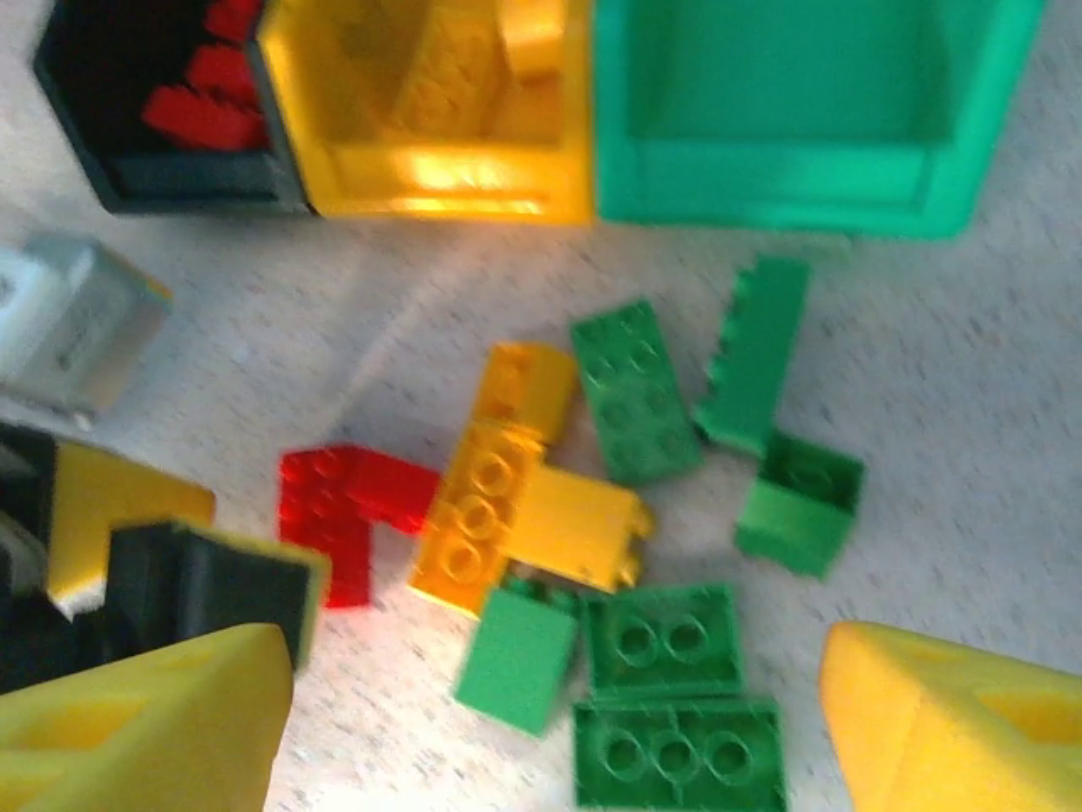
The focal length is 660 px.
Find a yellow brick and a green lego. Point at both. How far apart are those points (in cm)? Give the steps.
Yellow brick: pixel (577, 528), depth ≈ 21.4 cm
Green lego: pixel (648, 438), depth ≈ 22.8 cm
Offset across the image ≈ 3.8 cm
Depth offset = 22.8 − 21.4 = 1.4 cm
Total distance = √(offset across the image² + depth offset²) = √(3.8² + 1.4²) = 4.0 cm
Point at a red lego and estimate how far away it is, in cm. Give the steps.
Location: (322, 520)
Opposite edges: (279, 526), (369, 526)
Apparent size = 369 − 279 = 90 px
True size ≈ 3.4 cm
Depth = focal length × true size / apparent size = 660 × 3.4 / 90 = 24.9 cm
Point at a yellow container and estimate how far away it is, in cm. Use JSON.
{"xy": [411, 117], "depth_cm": 28.3}
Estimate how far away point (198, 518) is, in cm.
26.4
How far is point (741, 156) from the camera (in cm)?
21.7
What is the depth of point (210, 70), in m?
0.310
